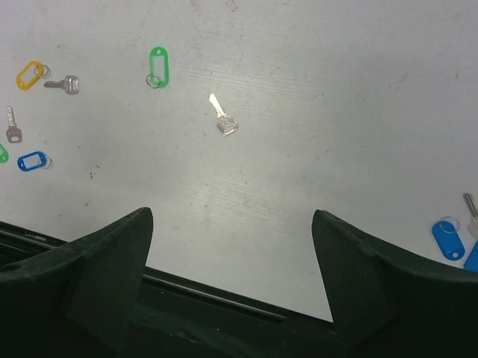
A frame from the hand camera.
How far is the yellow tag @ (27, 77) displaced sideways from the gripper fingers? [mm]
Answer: 286 mm to the left to line up with the yellow tag @ (27, 77).
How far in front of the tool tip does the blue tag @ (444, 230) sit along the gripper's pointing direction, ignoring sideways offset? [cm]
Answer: Around 8.2 cm to go.
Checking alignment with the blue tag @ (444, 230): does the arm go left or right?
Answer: Confirmed: right.
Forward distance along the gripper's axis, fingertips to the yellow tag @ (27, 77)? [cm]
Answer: Close to 28.1 cm.
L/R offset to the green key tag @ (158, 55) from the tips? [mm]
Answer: For the green key tag @ (158, 55): 94 mm to the left.
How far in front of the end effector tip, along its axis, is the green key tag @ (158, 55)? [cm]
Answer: 26.5 cm more.
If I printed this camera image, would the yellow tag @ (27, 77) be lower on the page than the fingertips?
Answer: No.
